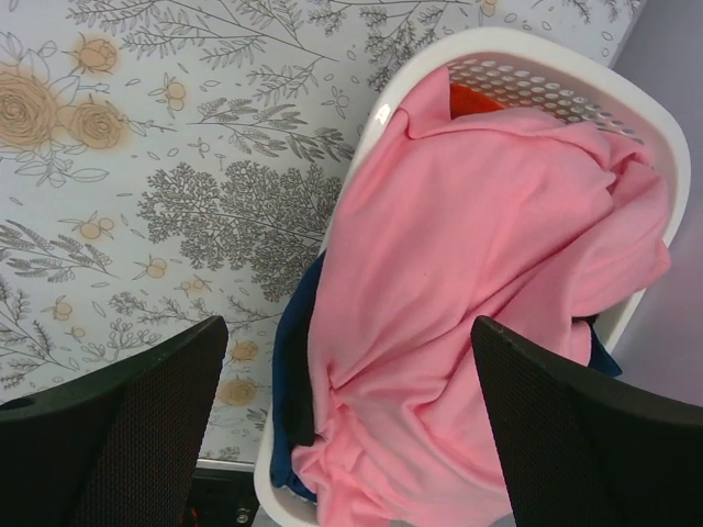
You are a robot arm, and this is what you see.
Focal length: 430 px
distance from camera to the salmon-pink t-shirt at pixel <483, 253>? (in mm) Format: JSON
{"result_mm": 215}
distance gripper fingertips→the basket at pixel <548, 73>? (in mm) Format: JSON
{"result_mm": 193}
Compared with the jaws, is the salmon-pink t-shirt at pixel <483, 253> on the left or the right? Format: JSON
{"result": "right"}
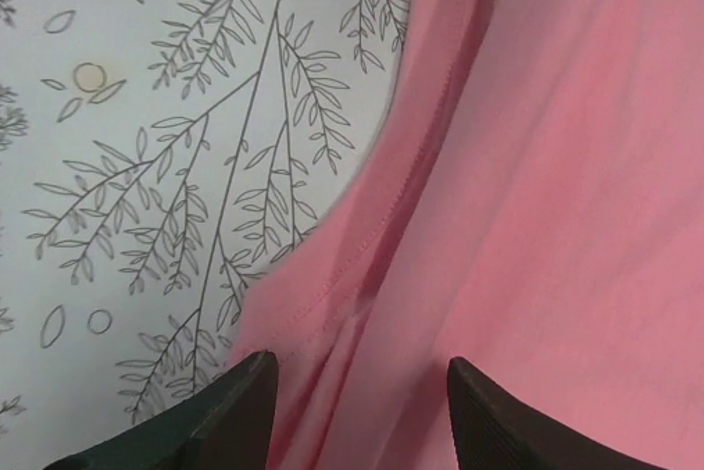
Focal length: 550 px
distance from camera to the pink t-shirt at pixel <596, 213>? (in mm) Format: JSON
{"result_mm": 161}
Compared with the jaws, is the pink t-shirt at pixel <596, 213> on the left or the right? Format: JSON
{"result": "right"}
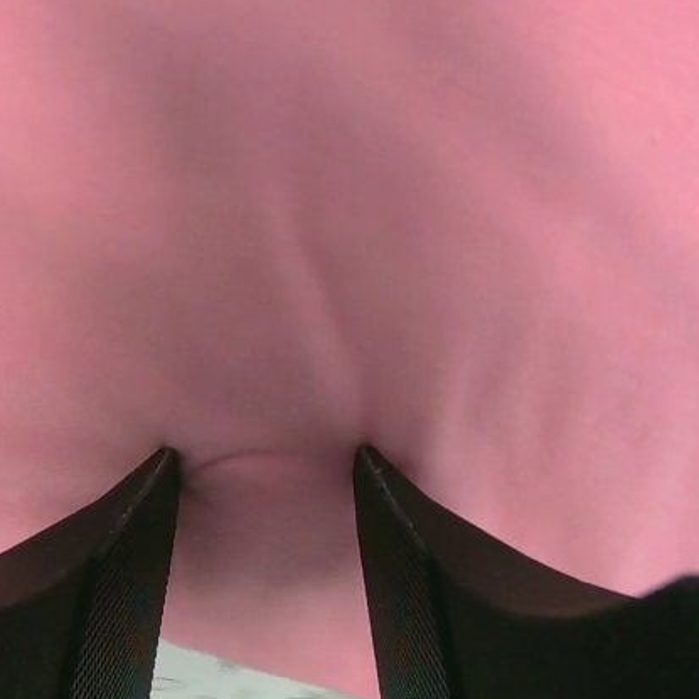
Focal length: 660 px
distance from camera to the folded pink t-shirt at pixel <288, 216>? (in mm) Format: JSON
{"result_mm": 131}
